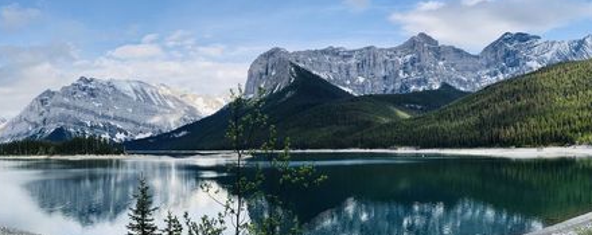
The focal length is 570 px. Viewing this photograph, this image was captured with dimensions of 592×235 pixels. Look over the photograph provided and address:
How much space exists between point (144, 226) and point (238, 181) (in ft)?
8.60

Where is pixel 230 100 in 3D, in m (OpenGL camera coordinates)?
(-1.44, 0.39, -12.89)

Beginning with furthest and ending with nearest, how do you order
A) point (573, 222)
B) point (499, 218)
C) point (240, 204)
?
point (499, 218) > point (573, 222) > point (240, 204)

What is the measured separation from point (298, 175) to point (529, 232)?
160 ft

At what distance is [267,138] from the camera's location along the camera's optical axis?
496 inches

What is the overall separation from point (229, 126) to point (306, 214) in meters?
64.8

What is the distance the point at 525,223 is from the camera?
6181 cm

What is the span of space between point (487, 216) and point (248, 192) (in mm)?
61287

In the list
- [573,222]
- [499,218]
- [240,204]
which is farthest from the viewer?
[499,218]

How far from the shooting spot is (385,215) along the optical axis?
74120 millimetres

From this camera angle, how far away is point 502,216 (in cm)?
6811

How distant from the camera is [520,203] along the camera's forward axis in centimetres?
7803

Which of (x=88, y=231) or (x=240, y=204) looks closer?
(x=240, y=204)

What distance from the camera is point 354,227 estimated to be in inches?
2592

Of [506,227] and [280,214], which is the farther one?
[506,227]

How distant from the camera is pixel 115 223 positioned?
250 feet

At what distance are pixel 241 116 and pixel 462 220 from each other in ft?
195

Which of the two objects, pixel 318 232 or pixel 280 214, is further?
pixel 318 232

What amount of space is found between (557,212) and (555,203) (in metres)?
9.16

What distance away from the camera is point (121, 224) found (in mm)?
75115

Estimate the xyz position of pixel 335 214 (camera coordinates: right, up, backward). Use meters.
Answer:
(5.36, -12.95, -76.11)

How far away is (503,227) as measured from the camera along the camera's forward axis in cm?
6068

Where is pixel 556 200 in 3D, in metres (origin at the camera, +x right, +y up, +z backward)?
(36.32, -11.61, -77.63)
